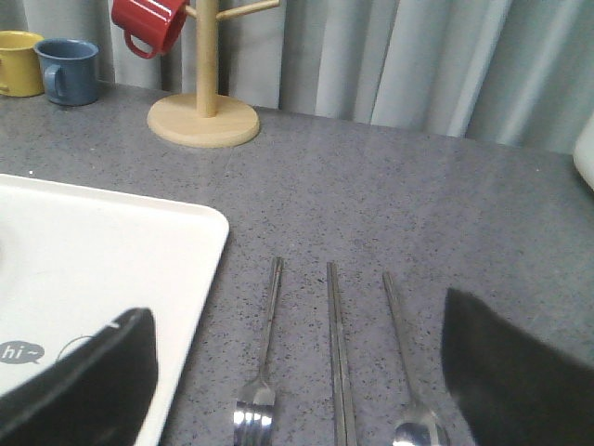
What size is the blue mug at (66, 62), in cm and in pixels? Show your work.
Physical size ≈ 8.9 cm
Edge pixels: (66, 39), (66, 104)
Apparent size = 104 - 39 = 65 px
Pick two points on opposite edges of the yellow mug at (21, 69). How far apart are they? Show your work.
Physical size ≈ 9.3 cm
Edge pixels: (21, 31), (21, 96)
Apparent size = 96 - 31 = 65 px
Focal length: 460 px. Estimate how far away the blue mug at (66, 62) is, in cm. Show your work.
Depth = focal length · physical size / apparent size = 460 · 8.9 / 65 = 63.0 cm
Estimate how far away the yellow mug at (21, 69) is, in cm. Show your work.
Depth = focal length · physical size / apparent size = 460 · 9.3 / 65 = 65.8 cm
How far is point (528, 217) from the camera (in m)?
0.533
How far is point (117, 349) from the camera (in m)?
0.092
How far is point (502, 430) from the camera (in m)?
0.089
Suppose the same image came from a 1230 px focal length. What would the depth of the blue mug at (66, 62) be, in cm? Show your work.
Depth = focal length · physical size / apparent size = 1230 · 8.9 / 65 = 168.4 cm
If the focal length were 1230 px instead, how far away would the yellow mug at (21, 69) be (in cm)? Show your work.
Depth = focal length · physical size / apparent size = 1230 · 9.3 / 65 = 176.0 cm
